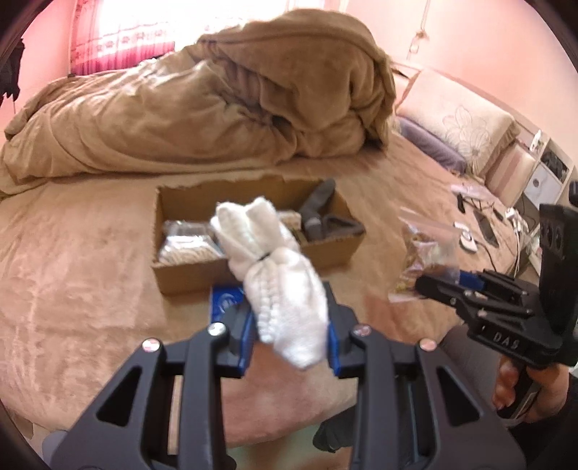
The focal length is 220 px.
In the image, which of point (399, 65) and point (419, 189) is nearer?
point (419, 189)

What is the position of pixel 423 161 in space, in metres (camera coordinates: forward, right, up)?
(0.802, 0.597, 0.317)

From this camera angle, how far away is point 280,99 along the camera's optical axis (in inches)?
15.65

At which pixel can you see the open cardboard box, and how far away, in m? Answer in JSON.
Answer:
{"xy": [347, 250], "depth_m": 0.275}

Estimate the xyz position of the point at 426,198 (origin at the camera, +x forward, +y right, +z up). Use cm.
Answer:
(53.7, 39.3, 10.0)

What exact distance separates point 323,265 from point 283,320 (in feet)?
0.66

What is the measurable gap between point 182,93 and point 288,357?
42.8 centimetres

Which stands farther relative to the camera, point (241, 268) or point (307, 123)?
point (307, 123)

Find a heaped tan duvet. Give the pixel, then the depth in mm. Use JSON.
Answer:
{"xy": [224, 101], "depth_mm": 377}

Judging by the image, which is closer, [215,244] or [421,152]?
[215,244]

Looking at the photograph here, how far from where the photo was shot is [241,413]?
0.16 m

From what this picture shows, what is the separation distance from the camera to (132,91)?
307 millimetres

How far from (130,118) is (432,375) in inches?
20.06

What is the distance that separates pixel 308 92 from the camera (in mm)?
346

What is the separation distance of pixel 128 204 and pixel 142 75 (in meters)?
0.41

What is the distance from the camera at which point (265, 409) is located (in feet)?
0.56

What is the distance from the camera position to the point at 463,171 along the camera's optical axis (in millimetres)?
805

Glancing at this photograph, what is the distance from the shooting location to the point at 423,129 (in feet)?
3.30

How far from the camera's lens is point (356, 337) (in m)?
0.07
